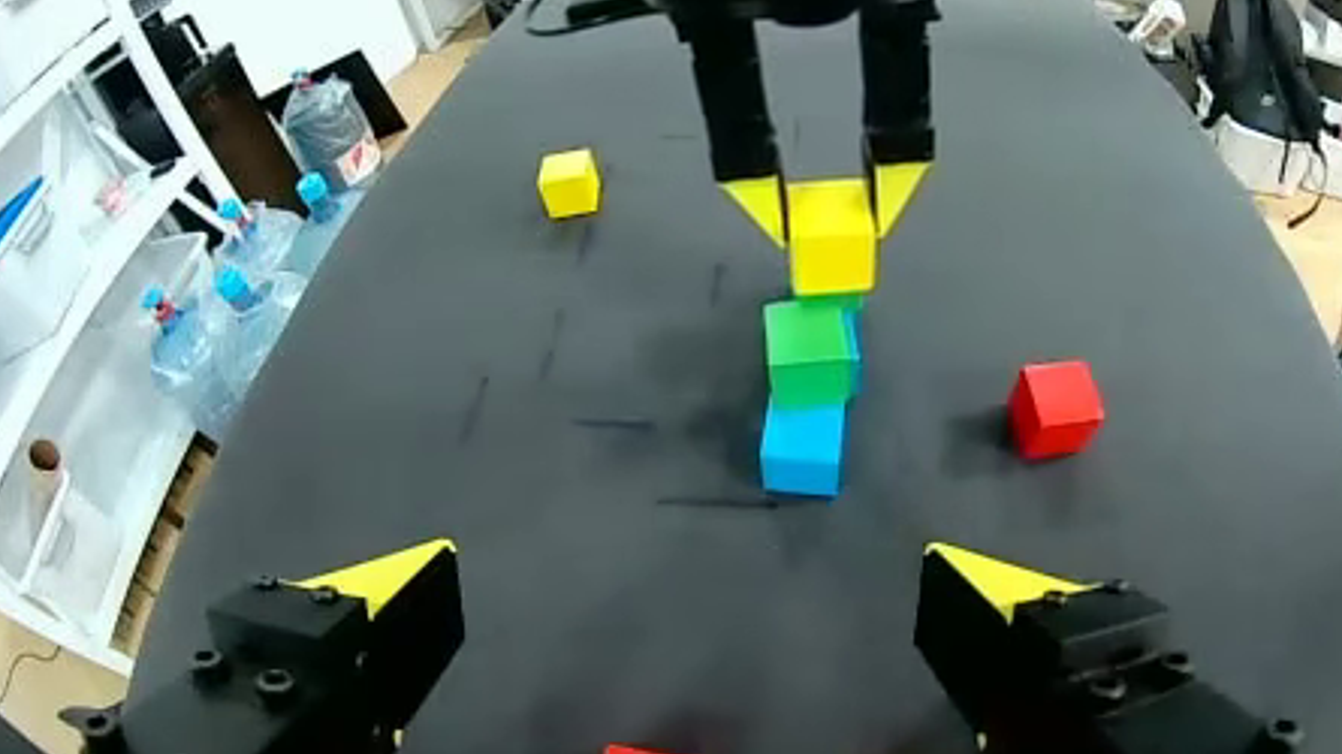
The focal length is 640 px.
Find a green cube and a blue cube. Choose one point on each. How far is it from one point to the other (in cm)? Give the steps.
Green cube: at (809, 330), depth ≈ 23.2 cm
Blue cube: at (800, 456), depth ≈ 23.1 cm
Difference in the image plane ≈ 4.7 cm
Depth difference = 23.2 - 23.1 = 0.1 cm
Straight-line distance = sqrt(difference in the image plane^2 + depth difference^2) = sqrt(4.7^2 + 0.1^2) = 4.7 cm
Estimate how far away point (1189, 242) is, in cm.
29.9
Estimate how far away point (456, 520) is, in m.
0.267
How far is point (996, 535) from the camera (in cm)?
22.2
